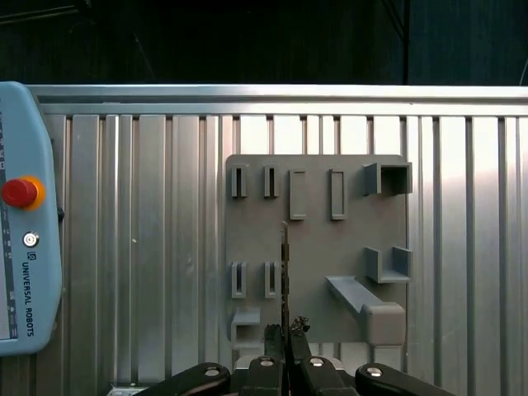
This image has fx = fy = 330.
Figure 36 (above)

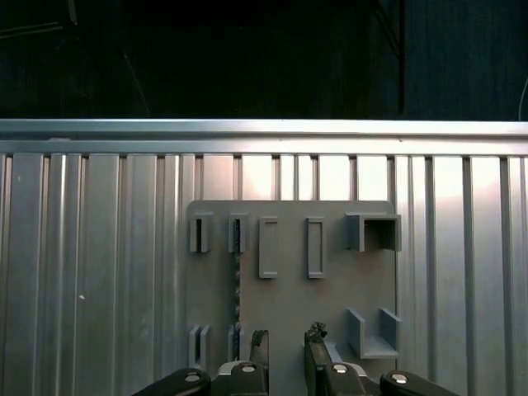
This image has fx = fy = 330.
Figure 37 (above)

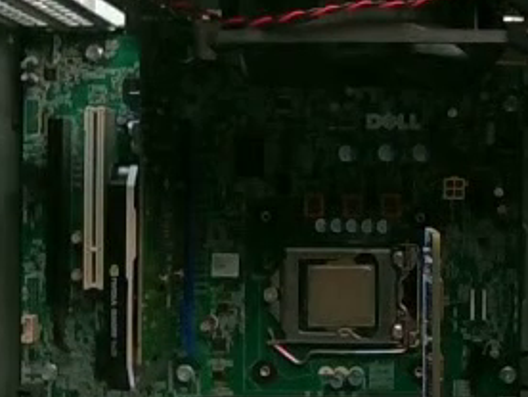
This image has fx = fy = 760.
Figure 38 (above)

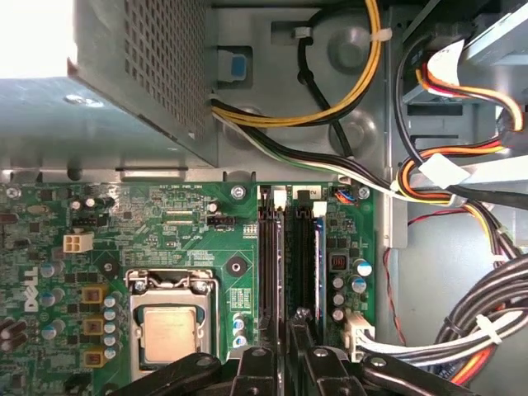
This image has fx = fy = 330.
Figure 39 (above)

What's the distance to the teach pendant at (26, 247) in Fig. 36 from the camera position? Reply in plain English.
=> About 13.6 in from the camera.
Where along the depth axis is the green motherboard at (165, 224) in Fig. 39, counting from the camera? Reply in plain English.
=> About 7.5 in from the camera.
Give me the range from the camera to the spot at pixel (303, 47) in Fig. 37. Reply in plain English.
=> Somewhere near 45.2 in.
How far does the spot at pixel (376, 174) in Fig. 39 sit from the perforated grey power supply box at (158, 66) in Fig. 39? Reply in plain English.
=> About 5.9 in.
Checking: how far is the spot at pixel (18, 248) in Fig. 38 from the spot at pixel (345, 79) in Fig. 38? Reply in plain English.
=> 7.2 in
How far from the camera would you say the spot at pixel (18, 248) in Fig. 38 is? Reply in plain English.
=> Roughly 15.4 in from the viewpoint.
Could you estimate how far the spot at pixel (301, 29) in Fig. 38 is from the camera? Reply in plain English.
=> I'd say 8.9 in.
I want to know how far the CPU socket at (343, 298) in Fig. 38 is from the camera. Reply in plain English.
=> The CPU socket at (343, 298) in Fig. 38 sits about 14.2 in away.
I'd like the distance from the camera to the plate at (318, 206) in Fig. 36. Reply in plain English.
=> I'd say 14.8 in.
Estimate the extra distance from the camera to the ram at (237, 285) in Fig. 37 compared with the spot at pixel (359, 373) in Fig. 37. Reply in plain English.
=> That's about 8.1 in.
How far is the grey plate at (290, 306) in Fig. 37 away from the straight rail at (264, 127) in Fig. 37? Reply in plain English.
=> roughly 7.2 in
